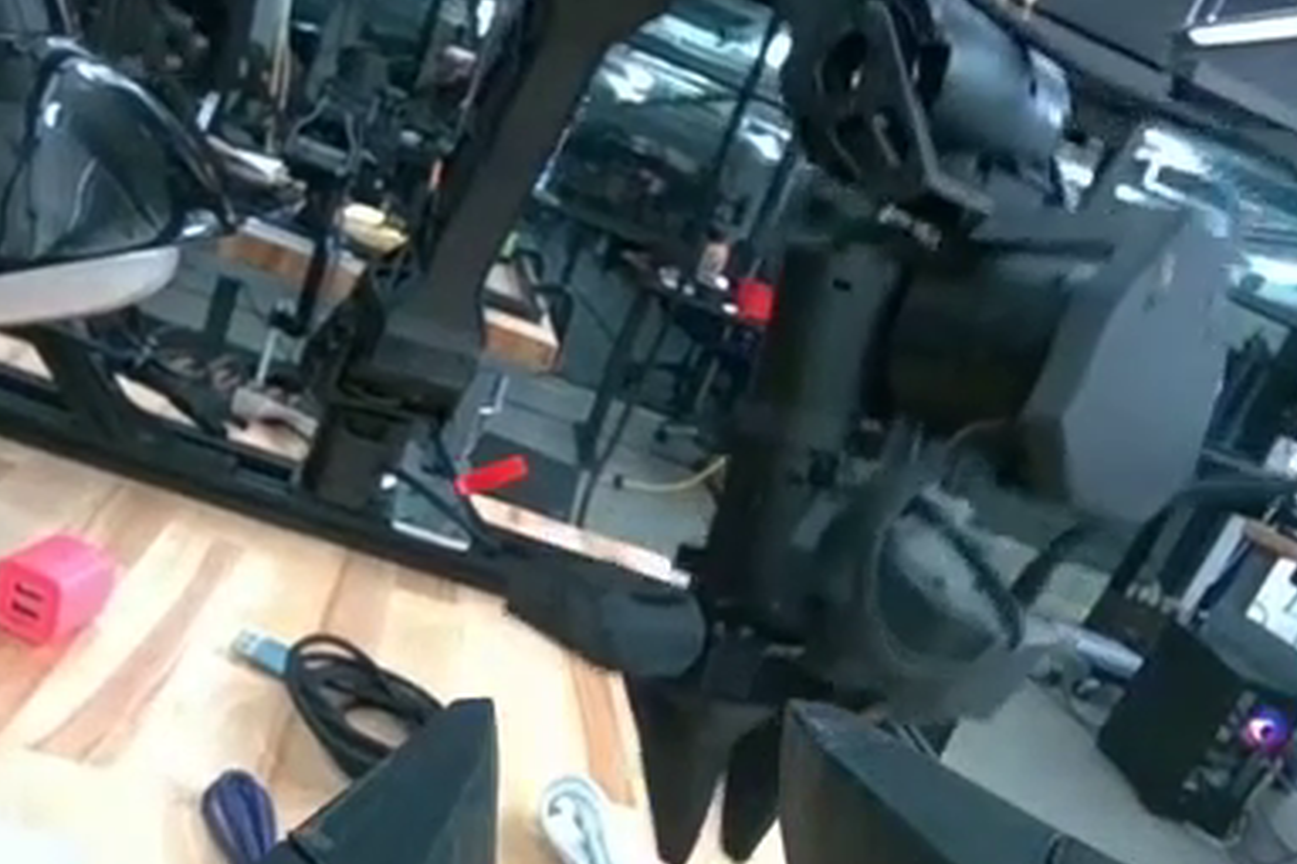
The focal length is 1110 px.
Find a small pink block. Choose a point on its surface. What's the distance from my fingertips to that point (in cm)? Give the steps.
Where the fingertips would meet: at (663, 754), depth ≈ 10.9 cm
Small pink block: at (55, 577), depth ≈ 44.8 cm
Ahead = object depth - fingertip depth = 44.8 - 10.9 = 33.9 cm
Right of the fingertips ≈ -21.4 cm
Down from the fingertips ≈ -1.4 cm
Distance = sqrt(ahead^2 + right^2 + down^2) = sqrt(33.9^2 + (-21.4)^2 + (-1.4)^2) = 40.1 cm
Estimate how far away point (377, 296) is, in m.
0.622
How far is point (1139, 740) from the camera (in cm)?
327.8
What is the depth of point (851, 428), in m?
0.321
